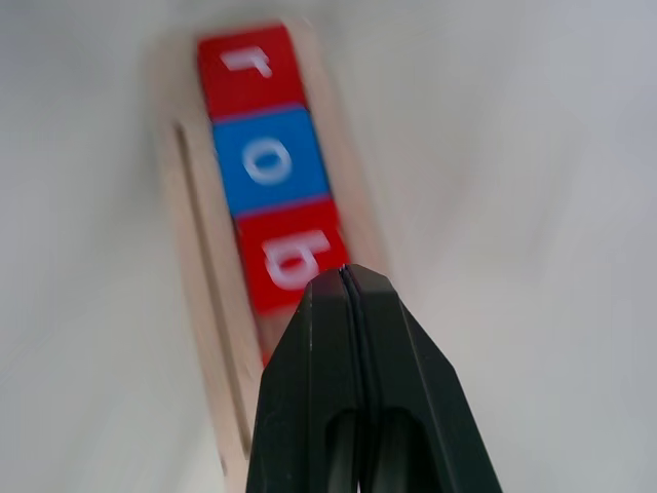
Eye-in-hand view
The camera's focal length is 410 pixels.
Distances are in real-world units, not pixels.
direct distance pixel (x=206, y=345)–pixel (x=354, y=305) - 6.8 cm.
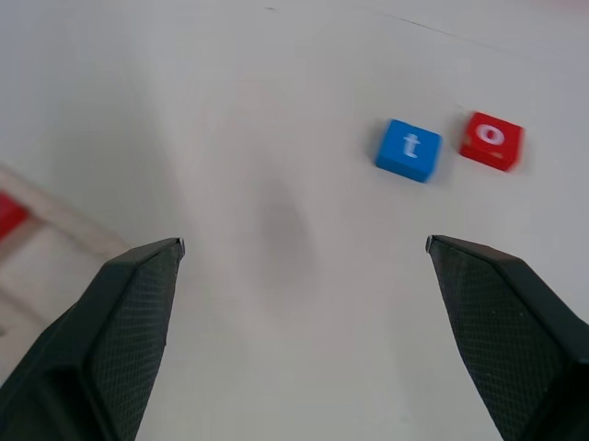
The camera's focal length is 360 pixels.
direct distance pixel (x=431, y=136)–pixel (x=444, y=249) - 13.0 cm.
